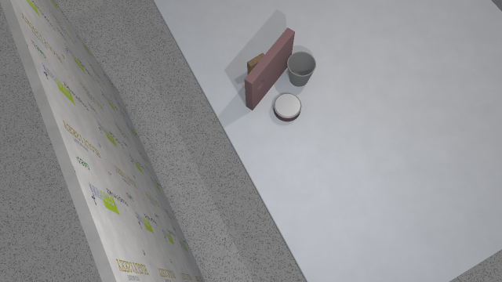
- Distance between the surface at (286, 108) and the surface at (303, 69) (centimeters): 16.3
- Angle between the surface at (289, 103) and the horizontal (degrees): 0
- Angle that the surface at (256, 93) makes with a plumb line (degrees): 0
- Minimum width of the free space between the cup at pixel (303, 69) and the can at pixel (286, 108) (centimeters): 4.2
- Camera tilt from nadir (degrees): 21
